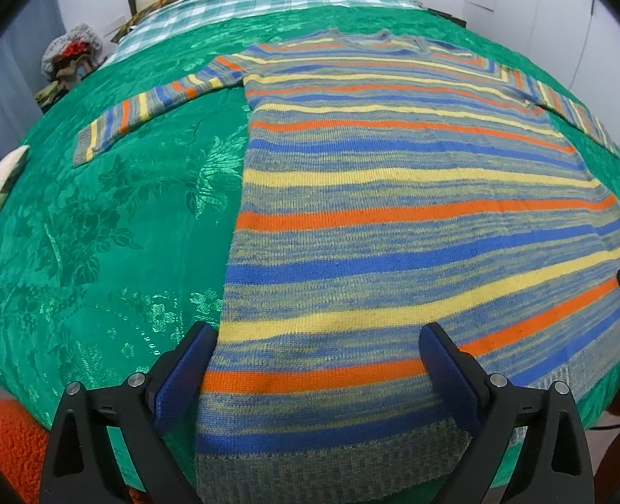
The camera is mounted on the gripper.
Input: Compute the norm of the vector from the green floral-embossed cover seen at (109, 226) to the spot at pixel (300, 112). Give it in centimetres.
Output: The distance separating the green floral-embossed cover seen at (109, 226) and the spot at pixel (300, 112) is roughly 16.1 cm.
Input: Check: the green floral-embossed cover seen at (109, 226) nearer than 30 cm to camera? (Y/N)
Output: Y
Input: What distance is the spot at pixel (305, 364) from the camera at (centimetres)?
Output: The estimated depth of the spot at pixel (305, 364) from the camera is 9.4 cm.
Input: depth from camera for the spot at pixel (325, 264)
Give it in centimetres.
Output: The camera is separated from the spot at pixel (325, 264) by 11.5 cm.
